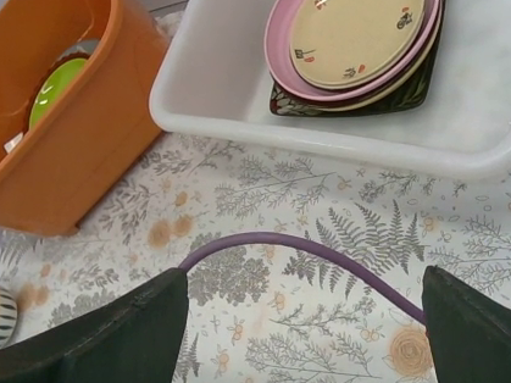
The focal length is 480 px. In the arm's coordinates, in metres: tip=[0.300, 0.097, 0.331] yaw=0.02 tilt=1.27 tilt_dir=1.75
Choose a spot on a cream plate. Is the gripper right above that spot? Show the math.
Cream plate: at (359, 21)
Going straight down, the gripper lands at: (482, 354)
Offset right in the image: about -0.071 m
Offset up in the image: about 0.332 m
Image right, in the arm's axes = (cos(yaw), sin(yaw)) = (cos(0.02), sin(0.02)) = (1.000, 0.020)
Image up, in the arm's axes = (-sin(yaw), cos(yaw)) = (-0.020, 1.000)
Move = offset right * image right + offset up * image up = -0.071 * (1.000, 0.020) + 0.332 * (-0.020, 1.000) = (-0.078, 0.331) m
Goal = tip + move = (0.300, 0.097) + (-0.078, 0.331) = (0.222, 0.428) m
Distance to move = sqrt((-0.078)^2 + 0.331^2) = 0.340 m
Lined up (within 0.02 m)? 0.340 >= 0.02, so no
